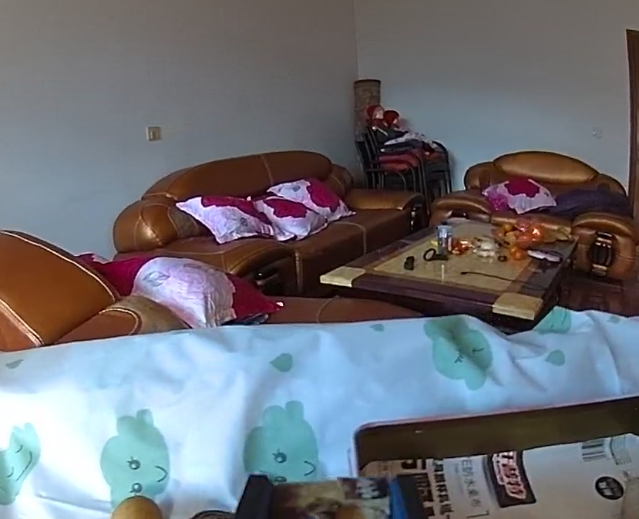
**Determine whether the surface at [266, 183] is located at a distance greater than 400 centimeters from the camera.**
No

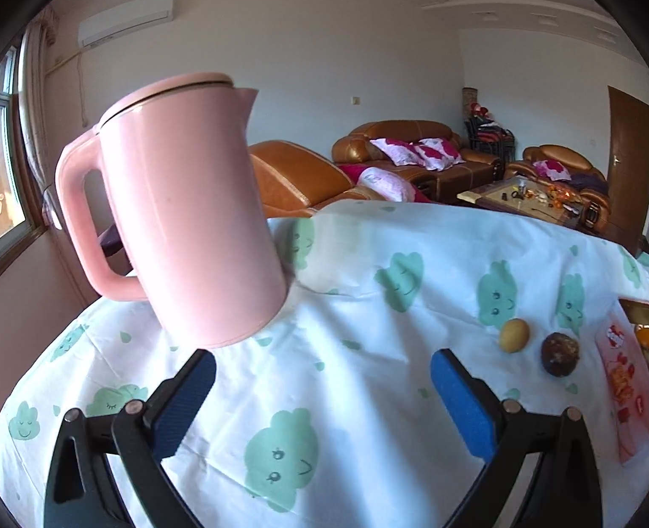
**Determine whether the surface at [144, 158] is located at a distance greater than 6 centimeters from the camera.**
Yes

